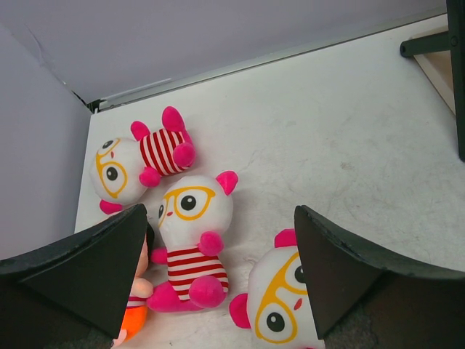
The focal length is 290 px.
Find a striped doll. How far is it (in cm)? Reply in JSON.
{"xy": [128, 166], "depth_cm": 44.9}
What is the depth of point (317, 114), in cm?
48.7
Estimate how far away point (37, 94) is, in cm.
53.1
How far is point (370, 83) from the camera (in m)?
0.488
